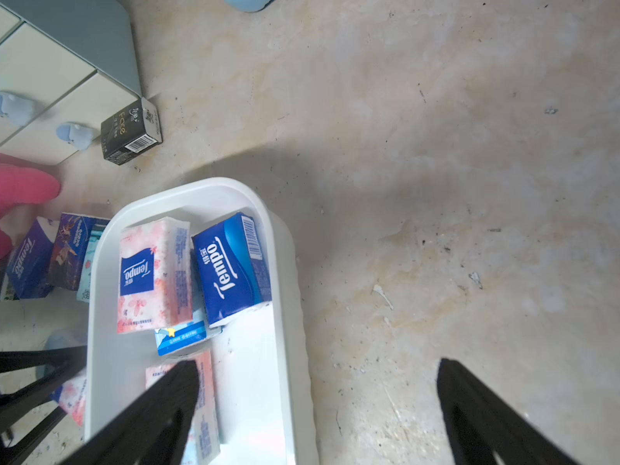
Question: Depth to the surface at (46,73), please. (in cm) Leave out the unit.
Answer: 24.1

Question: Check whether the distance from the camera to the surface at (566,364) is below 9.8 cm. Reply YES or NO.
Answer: NO

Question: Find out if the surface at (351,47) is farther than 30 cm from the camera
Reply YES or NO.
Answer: NO

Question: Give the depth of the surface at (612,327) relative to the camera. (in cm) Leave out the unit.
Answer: 15.8

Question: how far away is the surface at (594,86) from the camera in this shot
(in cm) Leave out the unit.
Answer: 17.5

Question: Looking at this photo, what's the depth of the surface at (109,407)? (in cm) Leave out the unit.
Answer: 19.5

